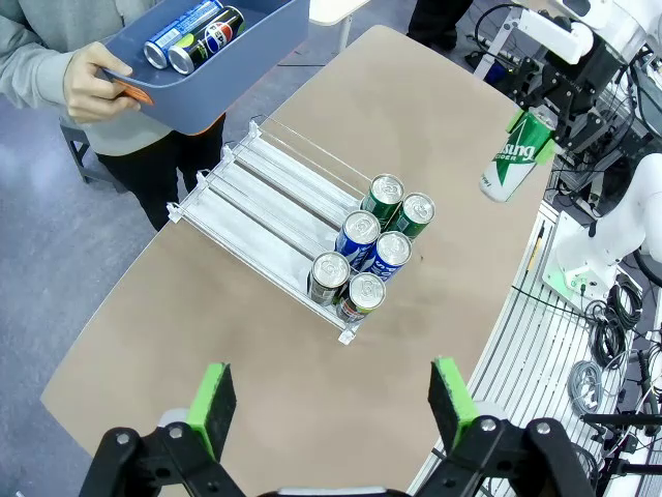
Q1. Which is further off, the spot at (354, 422) or the spot at (454, 171)? Use a full sentence.
A1. Of the spot at (354, 422) and the spot at (454, 171), the one with the larger depth is the spot at (454, 171).

Q2. How far apart are the spot at (519, 179) and the spot at (276, 356) in real space, point to point? No need to be exact. Use a full sentence.
A2. Taking depth into account, the spot at (519, 179) and the spot at (276, 356) are 17in apart.

Q3. Does the spot at (276, 356) lie beyond 41in of the camera?
A3. No

Q4. Quick check: how far is the spot at (354, 422) from the spot at (301, 366)? No need to be exact. Use a full sentence.
A4. The spot at (354, 422) and the spot at (301, 366) sit about 5in from each other.

